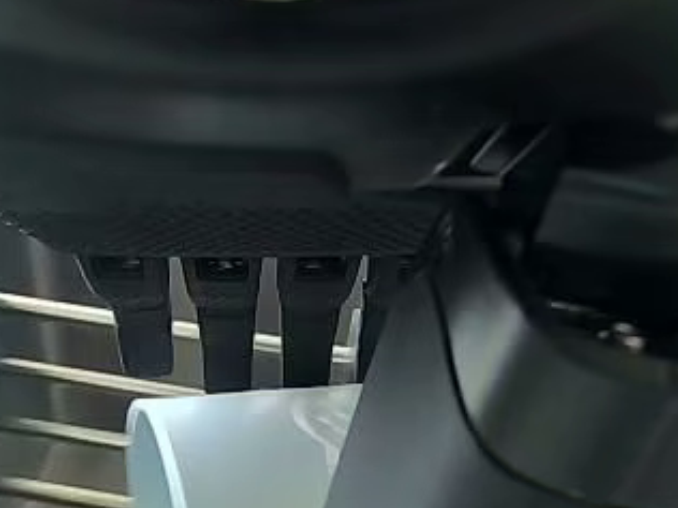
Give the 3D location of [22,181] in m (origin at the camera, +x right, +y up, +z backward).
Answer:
(-0.030, 0.007, -0.061)

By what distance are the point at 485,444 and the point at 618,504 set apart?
13 millimetres

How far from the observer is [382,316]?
14.2cm

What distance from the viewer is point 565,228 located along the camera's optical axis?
0.062 meters

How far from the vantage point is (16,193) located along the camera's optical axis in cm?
6.2

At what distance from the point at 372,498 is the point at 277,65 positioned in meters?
0.046

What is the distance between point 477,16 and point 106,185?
0.035 metres

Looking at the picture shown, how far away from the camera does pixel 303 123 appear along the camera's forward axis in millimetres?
56

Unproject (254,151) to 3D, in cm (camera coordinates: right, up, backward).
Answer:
(-0.7, 0.9, -5.8)

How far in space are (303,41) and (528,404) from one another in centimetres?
3.4

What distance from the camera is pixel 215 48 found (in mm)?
51

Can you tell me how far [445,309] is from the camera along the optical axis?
0.212 feet

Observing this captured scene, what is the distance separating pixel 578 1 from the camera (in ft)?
0.168

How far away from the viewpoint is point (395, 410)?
0.227 feet

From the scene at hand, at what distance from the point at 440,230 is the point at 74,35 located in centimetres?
4.0

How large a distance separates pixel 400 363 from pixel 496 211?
0.018 metres

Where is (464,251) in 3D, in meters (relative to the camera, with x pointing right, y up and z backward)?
(0.012, 0.000, -0.065)

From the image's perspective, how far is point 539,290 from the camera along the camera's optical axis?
0.205ft
